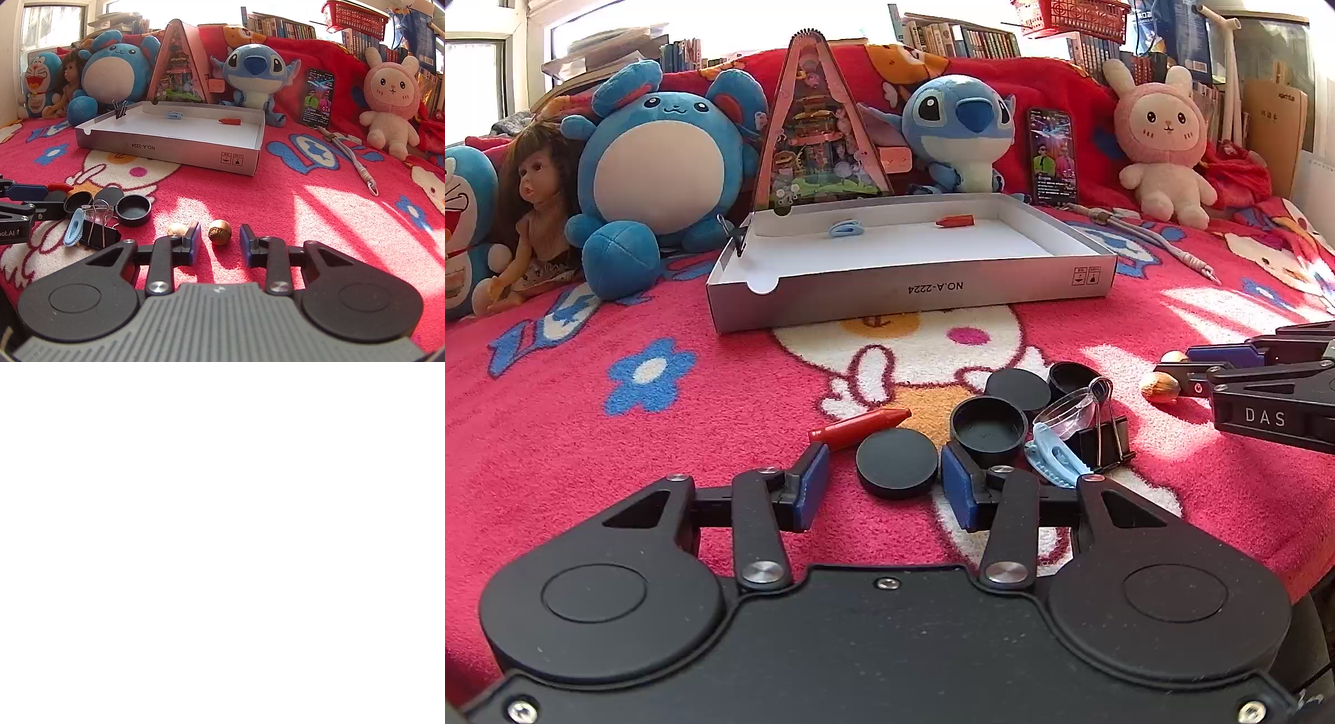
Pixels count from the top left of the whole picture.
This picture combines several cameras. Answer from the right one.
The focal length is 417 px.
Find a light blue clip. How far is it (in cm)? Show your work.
Location: (846, 229)
Opposite edges: (828, 230), (862, 226)
Size in pixels = sqrt((862 - 828)^2 + (230 - 226)^2) = 34 px
Physical size: about 3.5 cm
Depth = focal length * physical size / size in pixels = 417 * 3.5 / 34 = 42.9 cm
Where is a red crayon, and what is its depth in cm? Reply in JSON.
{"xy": [955, 221], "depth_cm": 44.5}
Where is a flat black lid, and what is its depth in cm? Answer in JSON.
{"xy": [897, 463], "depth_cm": 15.8}
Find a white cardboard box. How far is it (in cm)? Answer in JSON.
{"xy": [912, 290], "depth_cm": 26.5}
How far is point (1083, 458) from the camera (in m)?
0.155
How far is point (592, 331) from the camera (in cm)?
27.3
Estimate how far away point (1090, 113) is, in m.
0.544
